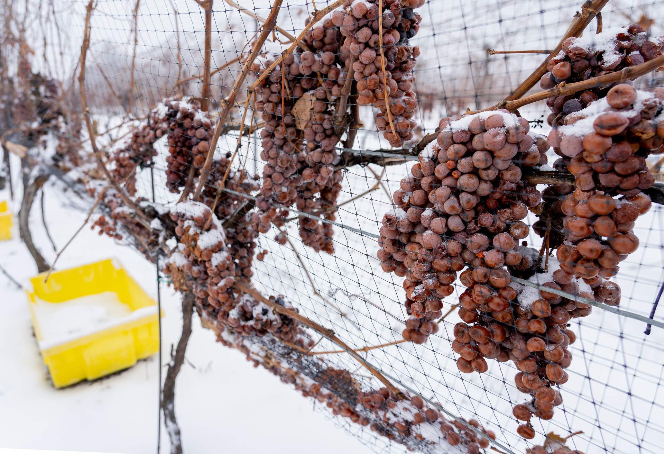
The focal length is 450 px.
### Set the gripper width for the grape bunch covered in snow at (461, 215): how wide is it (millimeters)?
Approx. 88 mm

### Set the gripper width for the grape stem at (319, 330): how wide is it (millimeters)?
Approx. 8 mm

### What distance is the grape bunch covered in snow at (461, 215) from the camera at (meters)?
Approx. 0.31 m

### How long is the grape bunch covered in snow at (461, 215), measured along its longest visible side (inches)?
Approx. 7 in

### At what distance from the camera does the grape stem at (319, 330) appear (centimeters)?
Approx. 49 cm

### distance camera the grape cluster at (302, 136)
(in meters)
Approx. 0.44 m

